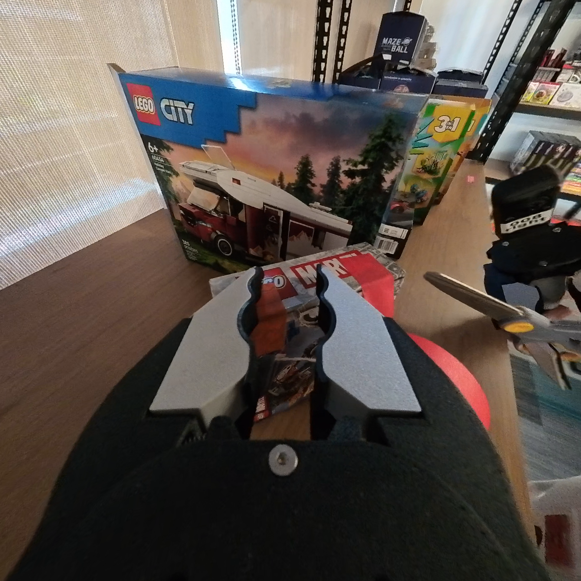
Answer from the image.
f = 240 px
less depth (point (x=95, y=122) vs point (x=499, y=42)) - point (x=95, y=122)
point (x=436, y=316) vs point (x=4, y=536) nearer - point (x=4, y=536)
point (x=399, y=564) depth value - 3.8 centimeters
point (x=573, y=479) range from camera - 30.8 centimeters
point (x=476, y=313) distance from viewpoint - 33.2 centimeters
